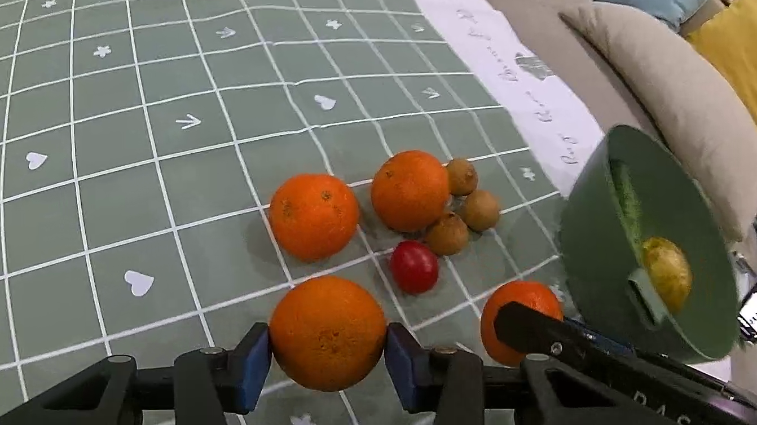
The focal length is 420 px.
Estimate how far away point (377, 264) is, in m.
0.24
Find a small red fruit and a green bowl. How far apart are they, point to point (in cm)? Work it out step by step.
Small red fruit: pixel (413, 262), depth ~ 22.0 cm
Green bowl: pixel (610, 285), depth ~ 21.1 cm
Difference in the image plane ~ 12.4 cm
Depth difference = 22.0 - 21.1 = 0.9 cm
Total distance = sqrt(difference in the image plane**2 + depth difference**2) = sqrt(12.4**2 + 0.9**2) = 12.4 cm
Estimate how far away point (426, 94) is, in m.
0.33
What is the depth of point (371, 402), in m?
0.20
